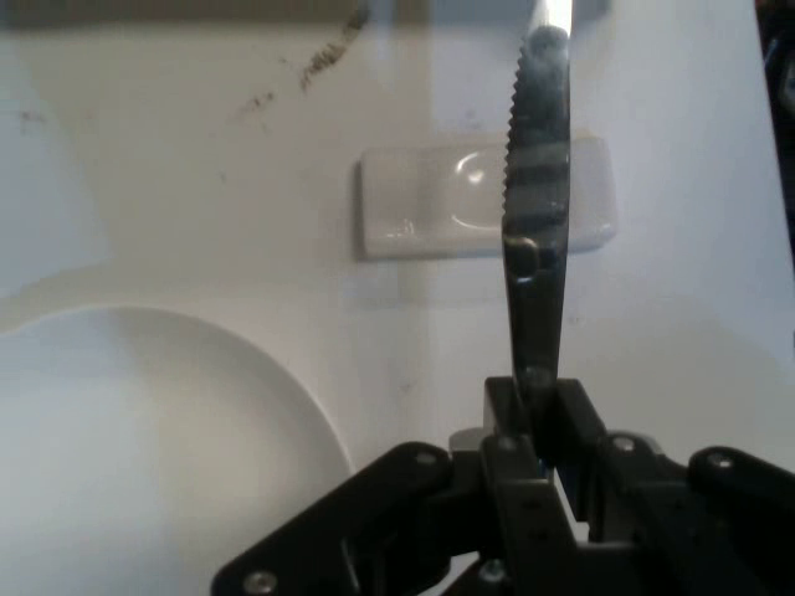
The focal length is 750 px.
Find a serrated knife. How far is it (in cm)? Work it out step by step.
Location: (536, 225)
Endpoints: (504, 206), (568, 208)
Span in the image = √((568 − 504)² + (208 − 206)²) = 64 px
Real span ≈ 1.4 cm
Distance = focal length × real span ÷ span in the image = 750 × 1.4 ÷ 64 = 16.4 cm
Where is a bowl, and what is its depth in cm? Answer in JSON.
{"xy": [163, 435], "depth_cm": 30.0}
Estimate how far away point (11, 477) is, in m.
0.295
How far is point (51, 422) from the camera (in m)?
0.297
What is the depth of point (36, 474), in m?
0.296
